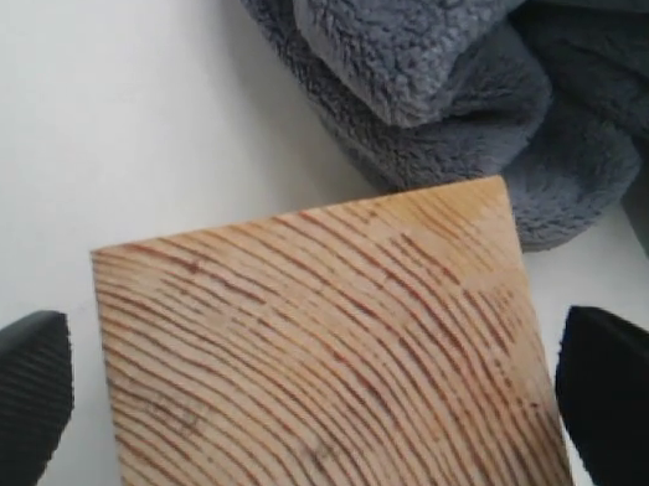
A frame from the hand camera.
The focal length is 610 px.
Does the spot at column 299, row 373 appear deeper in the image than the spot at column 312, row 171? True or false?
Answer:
False.
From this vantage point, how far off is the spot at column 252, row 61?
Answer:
19 centimeters.
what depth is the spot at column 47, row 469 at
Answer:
18 centimeters.
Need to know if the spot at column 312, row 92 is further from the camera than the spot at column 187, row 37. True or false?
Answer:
False.
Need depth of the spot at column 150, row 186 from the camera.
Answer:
19 centimeters.
